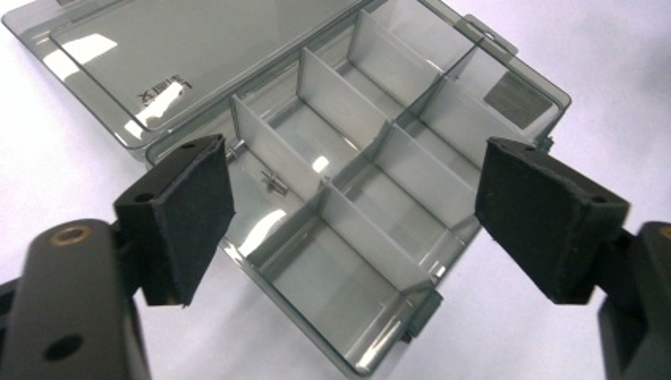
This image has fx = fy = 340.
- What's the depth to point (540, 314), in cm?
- I'd say 19.1 cm.
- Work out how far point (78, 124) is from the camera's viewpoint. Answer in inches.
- I'd estimate 7.4 in.
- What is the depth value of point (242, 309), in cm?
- Looks like 16.6 cm.
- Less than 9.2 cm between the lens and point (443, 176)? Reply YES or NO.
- NO
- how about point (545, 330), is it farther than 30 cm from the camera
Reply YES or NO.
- NO
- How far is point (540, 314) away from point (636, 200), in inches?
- It's about 4.8 in.
